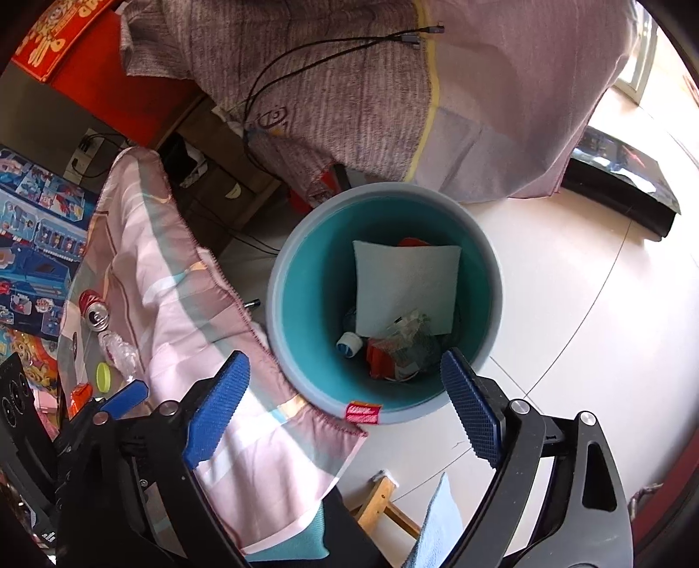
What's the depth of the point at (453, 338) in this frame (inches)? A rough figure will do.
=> 13 inches
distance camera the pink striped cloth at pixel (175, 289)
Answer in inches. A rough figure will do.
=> 9 inches
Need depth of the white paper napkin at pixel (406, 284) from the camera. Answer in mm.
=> 310 millimeters
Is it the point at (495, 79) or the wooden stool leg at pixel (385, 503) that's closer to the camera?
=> the point at (495, 79)
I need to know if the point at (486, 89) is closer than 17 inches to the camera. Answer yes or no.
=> yes
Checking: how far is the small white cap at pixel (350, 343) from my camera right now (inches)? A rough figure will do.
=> 14 inches
